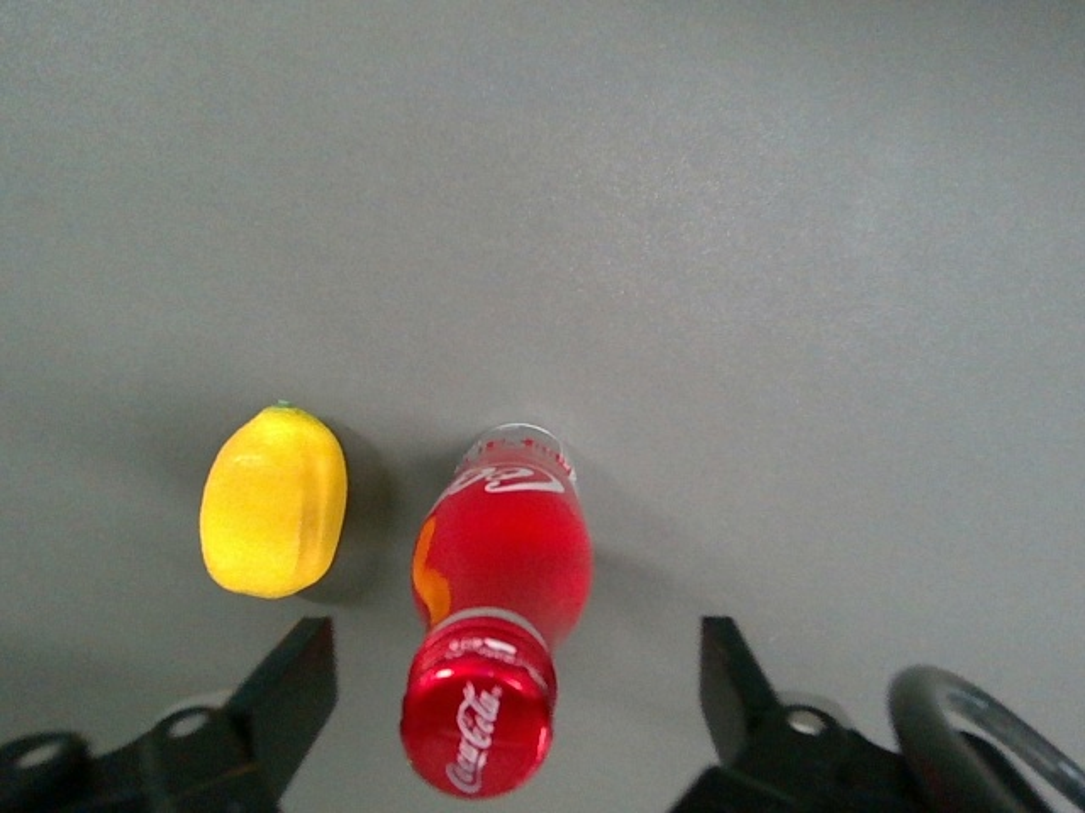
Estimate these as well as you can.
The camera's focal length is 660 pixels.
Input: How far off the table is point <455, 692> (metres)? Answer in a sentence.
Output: Its height is 0.189 m.
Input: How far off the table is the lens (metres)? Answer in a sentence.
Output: It's 0.282 m up.
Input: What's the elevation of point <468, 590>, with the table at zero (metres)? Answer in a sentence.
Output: Its height is 0.156 m.
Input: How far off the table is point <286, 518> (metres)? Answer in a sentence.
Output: Its height is 0.047 m.
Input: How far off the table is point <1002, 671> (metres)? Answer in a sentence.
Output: Its height is 0.000 m.
